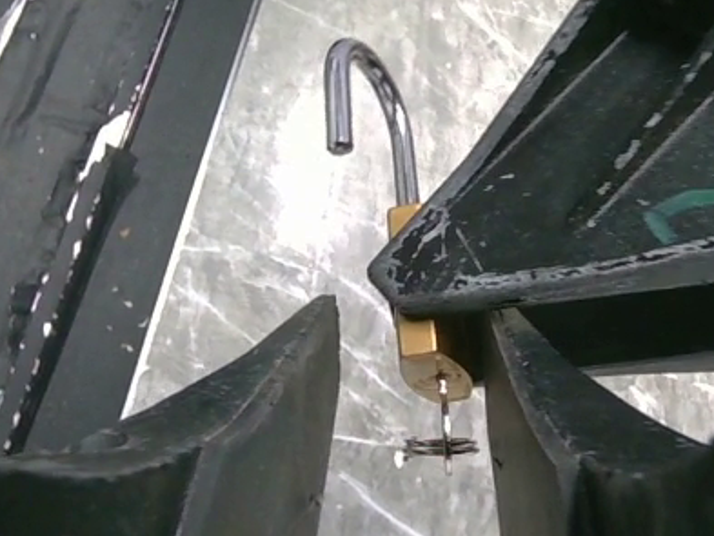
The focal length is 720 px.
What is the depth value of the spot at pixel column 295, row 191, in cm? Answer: That's 38.3 cm.
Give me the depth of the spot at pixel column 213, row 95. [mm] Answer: That's 381 mm.
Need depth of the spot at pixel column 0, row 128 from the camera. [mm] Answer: 337 mm, roughly.
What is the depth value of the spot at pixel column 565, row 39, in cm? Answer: The spot at pixel column 565, row 39 sits about 12.3 cm away.
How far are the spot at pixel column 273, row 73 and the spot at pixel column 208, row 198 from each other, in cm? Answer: ~8.2 cm
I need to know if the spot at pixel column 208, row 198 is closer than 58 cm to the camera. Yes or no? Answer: yes
